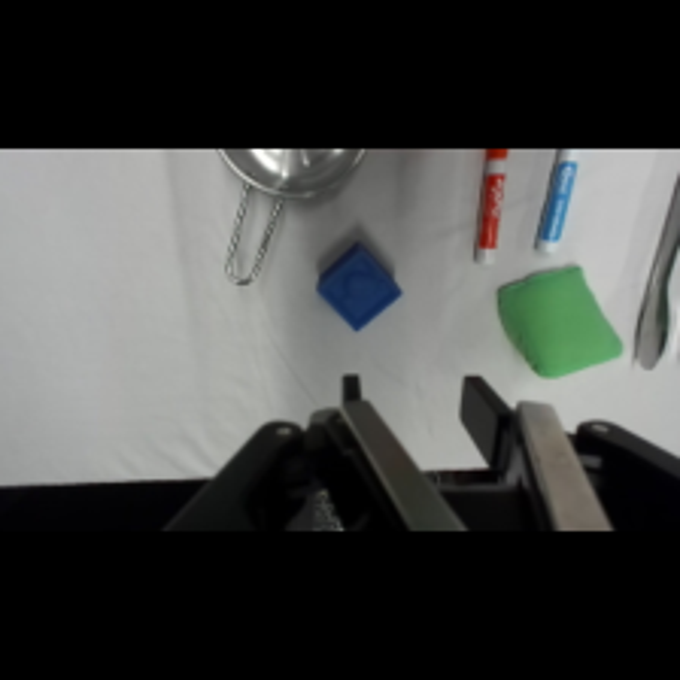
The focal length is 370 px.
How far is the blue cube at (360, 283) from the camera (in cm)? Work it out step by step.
Real span ≈ 6.0 cm
Endpoints: (334, 310), (381, 263)
Span in pixels = √((381 − 334)² + (310 − 263)²) = 66 px
Depth = focal length × real span ÷ span in pixels = 370 × 6.0 ÷ 66 = 33.6 cm
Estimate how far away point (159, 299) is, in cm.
38.3
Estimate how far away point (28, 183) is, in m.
0.34
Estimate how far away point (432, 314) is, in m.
0.40
